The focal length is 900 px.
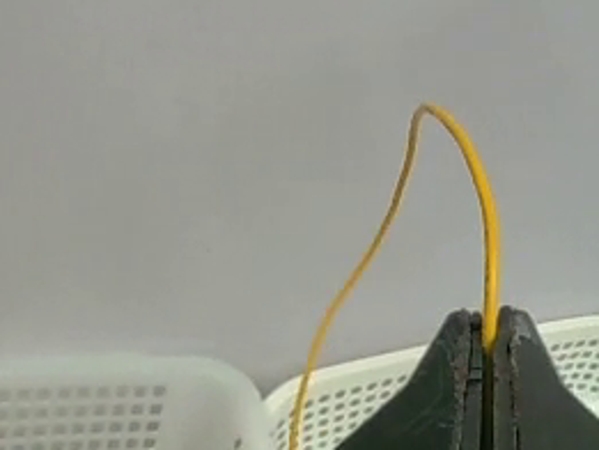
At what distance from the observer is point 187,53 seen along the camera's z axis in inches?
16.11

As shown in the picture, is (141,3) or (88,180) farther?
(88,180)

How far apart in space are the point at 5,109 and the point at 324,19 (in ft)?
0.461

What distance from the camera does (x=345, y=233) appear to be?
1.714 ft

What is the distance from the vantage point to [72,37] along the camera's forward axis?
0.392 meters

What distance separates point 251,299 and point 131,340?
71mm

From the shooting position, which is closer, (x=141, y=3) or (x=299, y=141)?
(x=141, y=3)

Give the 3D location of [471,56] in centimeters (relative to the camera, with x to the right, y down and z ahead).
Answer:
(8.6, -8.5, 44.4)

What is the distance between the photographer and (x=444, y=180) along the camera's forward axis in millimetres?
510

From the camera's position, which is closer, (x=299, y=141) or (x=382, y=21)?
(x=382, y=21)

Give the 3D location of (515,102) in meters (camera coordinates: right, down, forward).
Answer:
(0.117, -0.067, 0.475)

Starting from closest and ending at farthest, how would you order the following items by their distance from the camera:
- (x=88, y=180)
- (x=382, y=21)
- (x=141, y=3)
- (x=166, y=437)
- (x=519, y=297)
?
(x=141, y=3) < (x=382, y=21) < (x=88, y=180) < (x=166, y=437) < (x=519, y=297)

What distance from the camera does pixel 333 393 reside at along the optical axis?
60.6 cm

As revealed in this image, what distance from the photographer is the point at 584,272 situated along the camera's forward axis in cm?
61.7

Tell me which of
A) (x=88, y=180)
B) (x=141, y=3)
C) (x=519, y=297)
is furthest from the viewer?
(x=519, y=297)

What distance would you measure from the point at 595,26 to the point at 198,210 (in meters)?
0.227

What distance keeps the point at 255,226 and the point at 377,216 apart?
7.0 centimetres

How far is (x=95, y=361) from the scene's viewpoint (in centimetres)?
54.4

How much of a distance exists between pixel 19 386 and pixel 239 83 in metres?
0.222

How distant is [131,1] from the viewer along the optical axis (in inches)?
15.12

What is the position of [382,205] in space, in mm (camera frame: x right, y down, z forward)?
(48, -11, 513)

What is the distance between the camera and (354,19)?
1.354ft

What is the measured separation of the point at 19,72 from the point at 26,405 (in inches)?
8.55
